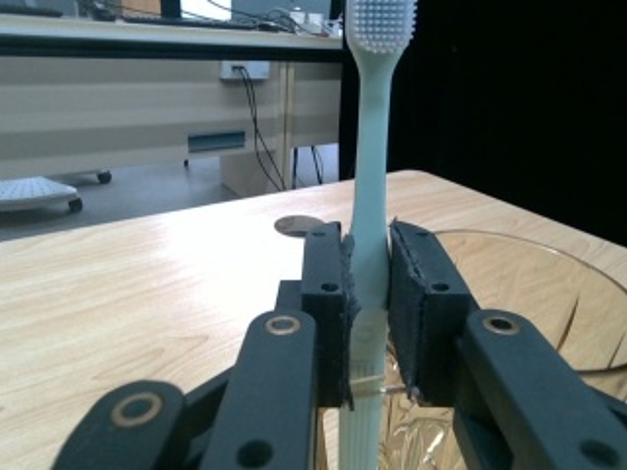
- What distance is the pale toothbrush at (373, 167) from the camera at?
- approximately 10 cm
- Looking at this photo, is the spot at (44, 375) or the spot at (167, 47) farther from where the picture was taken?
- the spot at (167, 47)
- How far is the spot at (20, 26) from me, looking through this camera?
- approximately 91 cm
